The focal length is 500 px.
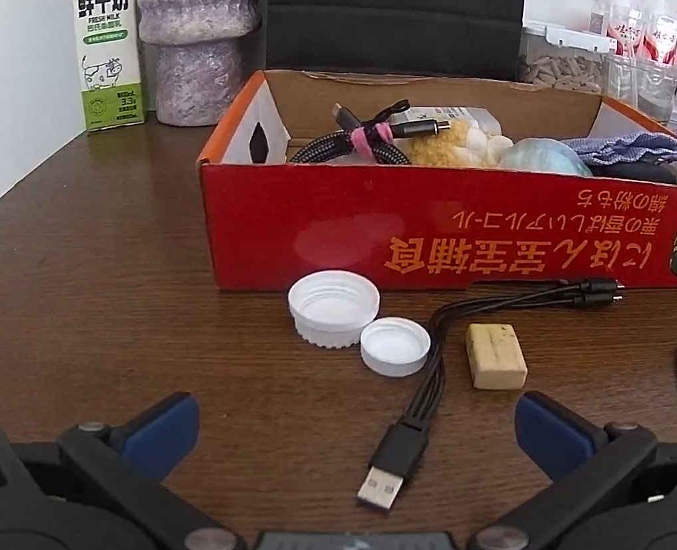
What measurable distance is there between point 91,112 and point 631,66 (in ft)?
1.95

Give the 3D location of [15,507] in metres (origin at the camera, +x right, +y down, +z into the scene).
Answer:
(-0.049, 0.035, 0.057)

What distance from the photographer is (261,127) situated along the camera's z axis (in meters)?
0.34

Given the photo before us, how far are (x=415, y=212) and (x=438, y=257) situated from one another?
29 millimetres

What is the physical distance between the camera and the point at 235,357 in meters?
0.21

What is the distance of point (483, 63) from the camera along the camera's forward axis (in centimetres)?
45.1

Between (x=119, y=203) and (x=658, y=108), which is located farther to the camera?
(x=658, y=108)

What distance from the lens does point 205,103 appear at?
0.48 m

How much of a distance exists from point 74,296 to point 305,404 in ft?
0.49

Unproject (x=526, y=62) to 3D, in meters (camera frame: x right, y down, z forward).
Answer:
(0.191, -0.219, 0.453)

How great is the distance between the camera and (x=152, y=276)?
0.868ft

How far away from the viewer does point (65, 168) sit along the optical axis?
1.350 feet

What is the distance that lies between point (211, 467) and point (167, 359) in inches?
2.47

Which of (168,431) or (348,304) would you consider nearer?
(168,431)

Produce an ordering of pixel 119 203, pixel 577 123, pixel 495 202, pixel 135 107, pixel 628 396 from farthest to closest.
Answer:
pixel 135 107 > pixel 577 123 > pixel 119 203 > pixel 495 202 > pixel 628 396

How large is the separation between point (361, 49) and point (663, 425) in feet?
1.37

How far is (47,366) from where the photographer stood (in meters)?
0.20

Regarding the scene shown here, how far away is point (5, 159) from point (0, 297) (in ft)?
1.73

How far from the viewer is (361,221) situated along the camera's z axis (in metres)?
0.23

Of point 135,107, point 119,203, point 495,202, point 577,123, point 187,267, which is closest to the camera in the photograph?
point 495,202

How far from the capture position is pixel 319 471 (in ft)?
0.54

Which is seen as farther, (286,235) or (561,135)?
(561,135)

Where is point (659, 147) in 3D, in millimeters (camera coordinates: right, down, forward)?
(203, -82, 261)
